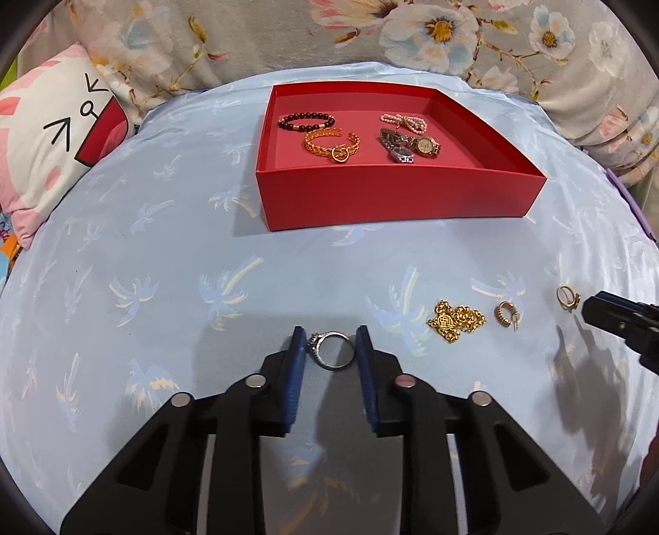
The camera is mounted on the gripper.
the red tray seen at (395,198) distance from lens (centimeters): 16.2
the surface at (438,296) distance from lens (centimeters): 14.5
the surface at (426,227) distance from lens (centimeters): 17.9
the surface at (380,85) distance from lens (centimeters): 28.6
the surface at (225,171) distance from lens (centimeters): 22.5
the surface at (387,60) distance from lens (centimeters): 39.3
